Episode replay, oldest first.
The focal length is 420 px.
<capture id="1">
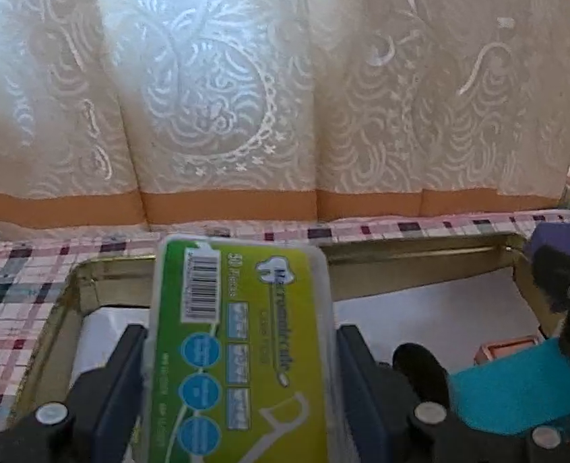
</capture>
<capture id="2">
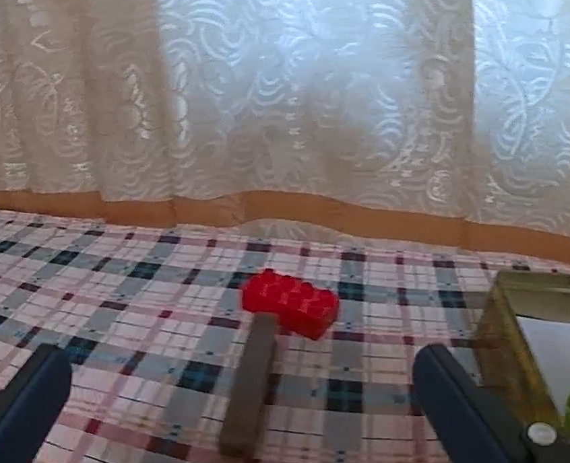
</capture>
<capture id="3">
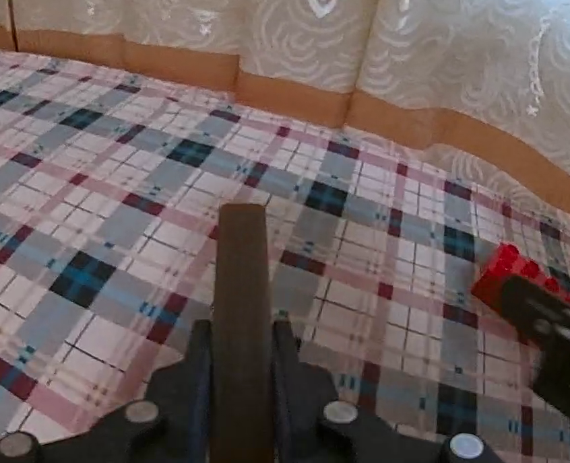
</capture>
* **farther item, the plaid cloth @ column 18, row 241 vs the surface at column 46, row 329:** plaid cloth @ column 18, row 241
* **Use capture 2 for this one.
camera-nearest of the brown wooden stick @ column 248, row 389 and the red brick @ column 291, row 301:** brown wooden stick
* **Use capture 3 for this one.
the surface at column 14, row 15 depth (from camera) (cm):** 27.9
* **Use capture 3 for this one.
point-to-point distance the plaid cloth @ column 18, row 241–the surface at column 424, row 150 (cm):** 26.5
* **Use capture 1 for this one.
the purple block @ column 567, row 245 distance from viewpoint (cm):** 15.5
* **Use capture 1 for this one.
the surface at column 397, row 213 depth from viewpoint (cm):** 37.5
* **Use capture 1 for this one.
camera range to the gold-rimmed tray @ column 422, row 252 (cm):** 25.2
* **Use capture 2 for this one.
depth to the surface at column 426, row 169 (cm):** 34.8
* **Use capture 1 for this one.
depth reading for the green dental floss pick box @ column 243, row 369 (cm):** 9.7
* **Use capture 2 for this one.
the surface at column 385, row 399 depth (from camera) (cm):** 21.6
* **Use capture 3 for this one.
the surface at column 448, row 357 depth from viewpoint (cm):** 17.0
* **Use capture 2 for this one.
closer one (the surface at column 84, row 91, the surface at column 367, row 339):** surface at column 367, row 339
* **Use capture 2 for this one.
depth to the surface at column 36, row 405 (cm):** 7.6
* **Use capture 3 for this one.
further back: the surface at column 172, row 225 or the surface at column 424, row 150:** surface at column 424, row 150
